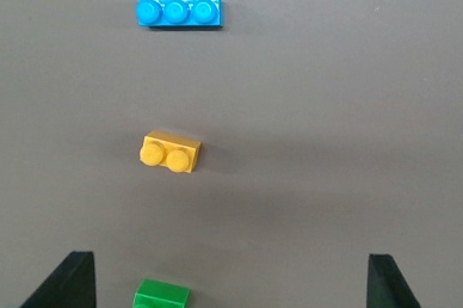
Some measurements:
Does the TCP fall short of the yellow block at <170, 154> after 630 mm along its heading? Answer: No
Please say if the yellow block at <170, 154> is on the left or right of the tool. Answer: Left
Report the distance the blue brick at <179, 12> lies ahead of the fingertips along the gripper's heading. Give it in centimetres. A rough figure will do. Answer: 37 cm
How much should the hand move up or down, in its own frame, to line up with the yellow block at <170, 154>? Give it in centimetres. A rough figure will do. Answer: Down 5 cm
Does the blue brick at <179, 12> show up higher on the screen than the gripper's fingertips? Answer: Yes
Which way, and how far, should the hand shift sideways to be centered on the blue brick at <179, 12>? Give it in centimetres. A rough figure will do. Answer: Left 8 cm
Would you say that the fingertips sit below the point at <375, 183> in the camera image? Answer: Yes
